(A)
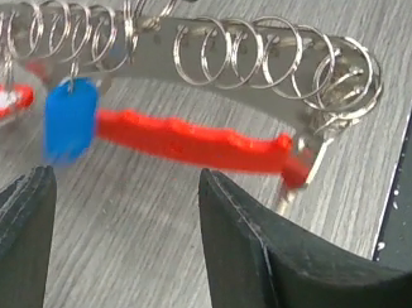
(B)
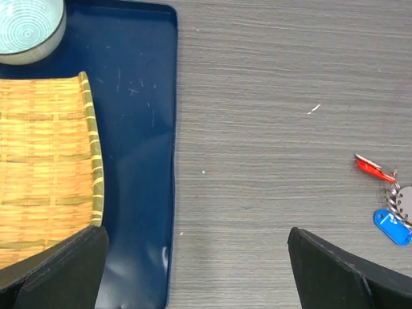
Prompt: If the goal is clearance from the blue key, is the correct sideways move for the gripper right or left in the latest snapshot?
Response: left

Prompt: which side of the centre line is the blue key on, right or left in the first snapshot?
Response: left

